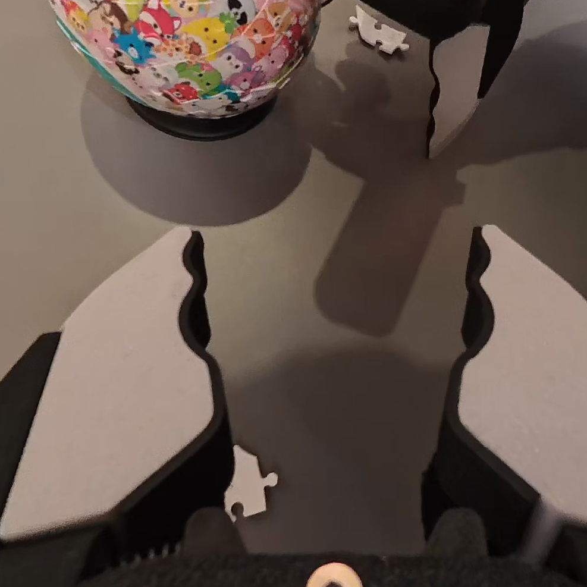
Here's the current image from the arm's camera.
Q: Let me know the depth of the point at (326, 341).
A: 0.254 metres
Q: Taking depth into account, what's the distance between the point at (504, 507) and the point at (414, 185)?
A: 0.249 metres
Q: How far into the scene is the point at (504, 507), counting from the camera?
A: 0.066 metres
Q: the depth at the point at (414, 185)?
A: 0.289 metres
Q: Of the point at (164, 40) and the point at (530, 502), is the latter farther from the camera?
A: no
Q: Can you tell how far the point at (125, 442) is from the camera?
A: 0.073 metres
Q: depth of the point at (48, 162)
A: 0.263 metres
